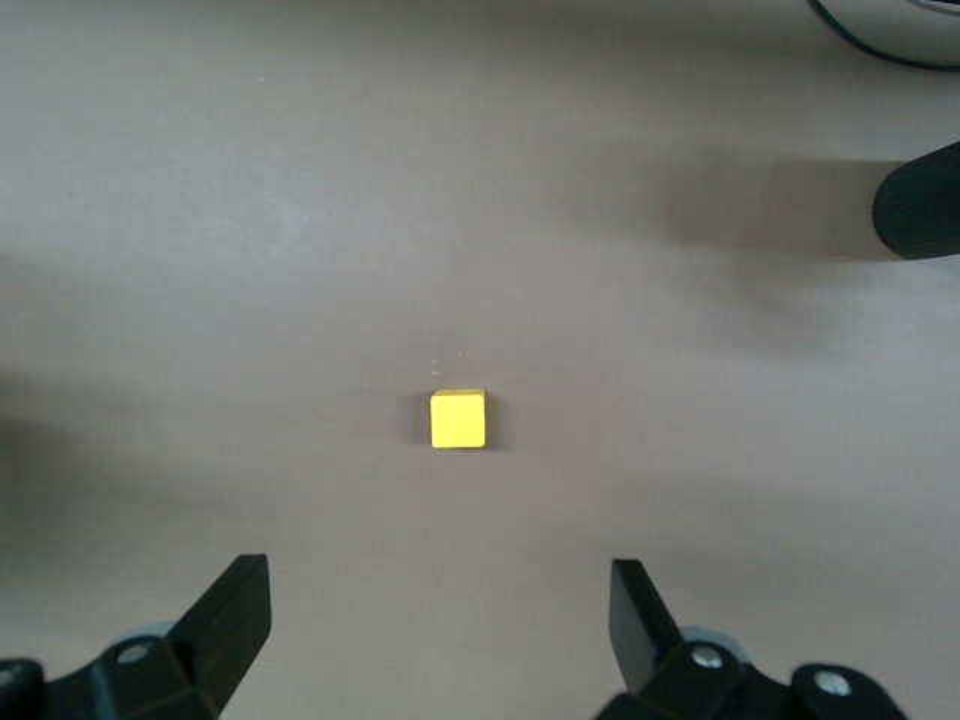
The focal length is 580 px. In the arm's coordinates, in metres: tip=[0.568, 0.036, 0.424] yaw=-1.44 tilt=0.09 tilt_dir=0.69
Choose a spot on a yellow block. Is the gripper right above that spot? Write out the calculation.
Yellow block: pixel (458, 411)
Spot straight below the gripper: (489, 404)
Offset right in the picture ≈ -0.028 m
Offset up in the picture ≈ -0.001 m
Picture right, in the arm's axes = (cos(yaw), sin(yaw)) = (cos(-1.44), sin(-1.44)) = (0.130, -0.991)
Picture up, in the arm's axes = (-sin(yaw), cos(yaw)) = (0.991, 0.130)
Move = offset right × picture right + offset up × picture up = -0.028 × (0.130, -0.991) + (-0.001) × (0.991, 0.130) = (-0.005, 0.028) m
Goal = tip + move = (0.568, 0.036) + (-0.005, 0.028) = (0.563, 0.064) m
Length of the move = √((-0.005)² + 0.028²) = 0.028 m
Lined up (within 0.02 m)? 0.028 ≥ 0.02, so no
